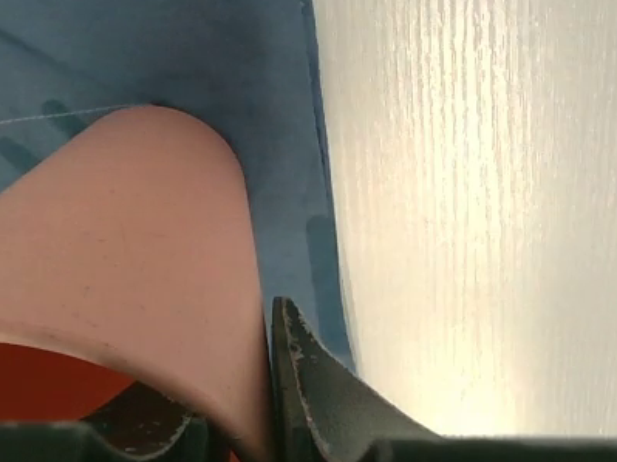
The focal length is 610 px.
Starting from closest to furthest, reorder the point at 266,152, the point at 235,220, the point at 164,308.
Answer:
the point at 164,308 < the point at 235,220 < the point at 266,152

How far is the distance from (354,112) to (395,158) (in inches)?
0.82

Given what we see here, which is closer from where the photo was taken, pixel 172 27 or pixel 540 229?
pixel 172 27

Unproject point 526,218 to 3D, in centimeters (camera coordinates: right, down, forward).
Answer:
(7.4, -0.4, 21.1)

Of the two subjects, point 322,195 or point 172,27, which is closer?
point 172,27

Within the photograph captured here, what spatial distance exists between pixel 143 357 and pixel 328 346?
0.520ft

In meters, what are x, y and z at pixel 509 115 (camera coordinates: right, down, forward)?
(0.062, -0.036, 0.192)

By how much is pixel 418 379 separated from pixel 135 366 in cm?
18.3

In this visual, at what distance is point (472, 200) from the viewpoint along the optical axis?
20.7cm

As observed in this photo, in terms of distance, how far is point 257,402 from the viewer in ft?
0.327

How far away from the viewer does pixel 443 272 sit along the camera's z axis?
221 millimetres

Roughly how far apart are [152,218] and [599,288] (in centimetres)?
17.4

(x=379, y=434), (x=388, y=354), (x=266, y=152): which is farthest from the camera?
(x=388, y=354)

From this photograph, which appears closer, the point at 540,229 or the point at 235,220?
the point at 235,220

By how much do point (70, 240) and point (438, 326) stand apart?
0.164 m

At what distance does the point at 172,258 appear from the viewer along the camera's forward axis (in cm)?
11.0

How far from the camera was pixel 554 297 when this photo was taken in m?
0.227

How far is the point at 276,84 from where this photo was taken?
18.5cm

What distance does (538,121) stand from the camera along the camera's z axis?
0.635 feet

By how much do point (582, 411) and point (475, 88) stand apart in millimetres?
149

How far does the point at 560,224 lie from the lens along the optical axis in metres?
0.212

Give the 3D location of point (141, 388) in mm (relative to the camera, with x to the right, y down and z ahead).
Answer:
(-25, 23, 87)

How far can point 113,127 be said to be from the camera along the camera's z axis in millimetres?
168
